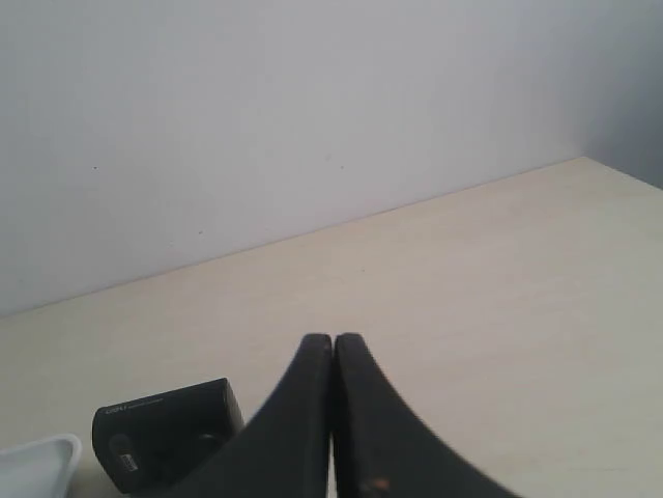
depth order the spot at 73,47 vs the tray at pixel 41,457 - farther = spot at 73,47
viewer distance to the spot at 205,424 (cm) = 34.1
the spot at 647,271 range from camera (cm) = 45.9
closer one (the spot at 624,335, the spot at 517,130) = spot at 624,335
depth to the spot at 124,40 (cm) = 54.1
